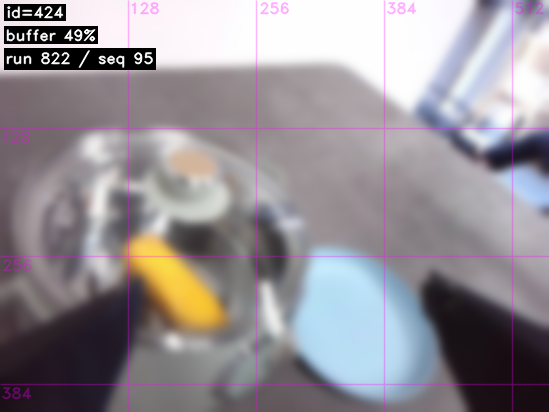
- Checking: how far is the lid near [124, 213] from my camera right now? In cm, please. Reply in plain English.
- Along the camera's viewing axis, the lid near [124, 213] is 42.0cm out.
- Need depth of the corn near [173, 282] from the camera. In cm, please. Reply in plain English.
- The camera's distance to the corn near [173, 282] comes out to 32.9cm.
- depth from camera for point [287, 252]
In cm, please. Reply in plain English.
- From the viewpoint of this photo, point [287, 252] is 39.3cm away.
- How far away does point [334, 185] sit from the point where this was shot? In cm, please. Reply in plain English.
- From the lens, point [334, 185] is about 72.0cm away.
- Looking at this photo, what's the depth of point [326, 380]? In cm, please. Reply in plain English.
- The distance from the camera to point [326, 380] is 43.4cm.
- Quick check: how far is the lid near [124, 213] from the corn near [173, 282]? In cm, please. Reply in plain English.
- Going straight from the lid near [124, 213] to the corn near [173, 282] covers 12.6cm.
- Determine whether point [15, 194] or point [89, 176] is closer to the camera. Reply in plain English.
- When point [15, 194] and point [89, 176] are compared by distance to the camera, the closer is point [89, 176].
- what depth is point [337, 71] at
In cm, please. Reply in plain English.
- The image puts point [337, 71] at a depth of 112.2cm.
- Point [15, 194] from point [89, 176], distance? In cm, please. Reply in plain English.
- The segment joining point [15, 194] and point [89, 176] has a length of 18.0cm.
